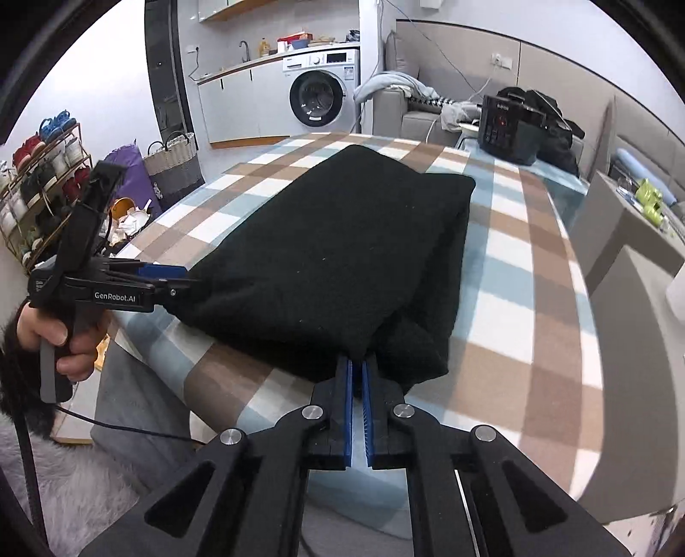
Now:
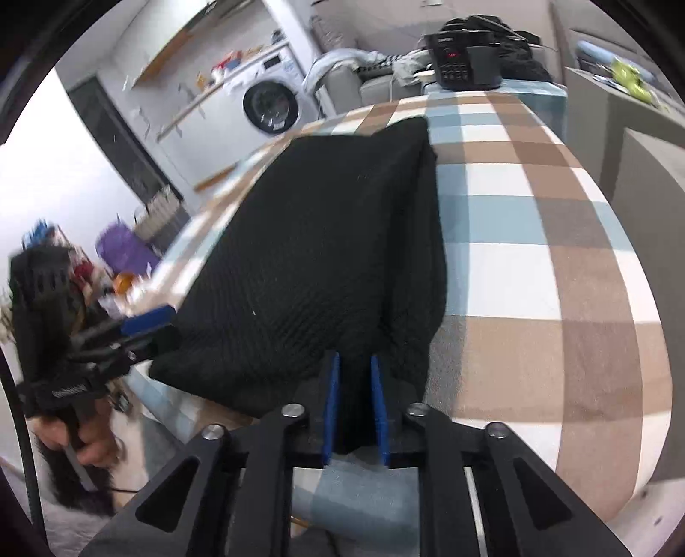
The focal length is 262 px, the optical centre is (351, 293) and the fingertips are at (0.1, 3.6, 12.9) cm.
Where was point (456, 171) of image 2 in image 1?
[481, 232]
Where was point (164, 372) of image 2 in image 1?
[183, 312]
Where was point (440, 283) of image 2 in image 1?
[455, 310]
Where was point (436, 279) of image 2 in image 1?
[453, 306]
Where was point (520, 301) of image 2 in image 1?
[506, 342]
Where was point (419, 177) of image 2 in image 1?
[456, 229]
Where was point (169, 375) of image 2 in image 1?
[188, 316]
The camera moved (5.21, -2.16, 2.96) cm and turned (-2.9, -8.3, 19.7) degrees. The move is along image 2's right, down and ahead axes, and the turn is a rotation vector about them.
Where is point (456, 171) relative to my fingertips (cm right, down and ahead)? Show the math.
Match in image 1: (481, 232)
Lens distortion: large, but it mostly cancels out here
With the camera's turn undone = (481, 232) rotated by (2.9, 8.3, -19.7) degrees = (500, 161)
Disparity in x = 500 − 456 = 44 px
Pixels from centre = 500 − 351 = 149 px
Depth = (focal length × move right − pixels from centre × move ahead) ÷ disparity = (262 × 5.21 − 149 × 2.96) ÷ 44 = (1365.02 − 441.04) ÷ 44 = 923.98 ÷ 44 = 21.0 cm
Right of the camera ≈ 9.8 cm
Down from the camera ≈ -11.3 cm
From the fingertips = (right, down, depth) − fingertips = (9.8, -11.3, 21.0) − (0.1, 3.6, 12.9) = (9.7, -14.9, 8.1) cm
Between the fingers? no
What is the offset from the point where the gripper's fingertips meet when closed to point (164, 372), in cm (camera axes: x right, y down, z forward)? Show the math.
Match in image 1: (183, 312)
Lens distortion: too large to triangulate
Depth ≈ 16.3 cm
Right of the camera ≈ -15.0 cm
Down from the camera ≈ 6.3 cm
From the fingertips = (right, down, depth) − fingertips = (-15.0, 6.3, 16.3) − (0.1, 3.6, 12.9) = (-15.1, 2.7, 3.4) cm
Between the fingers? no
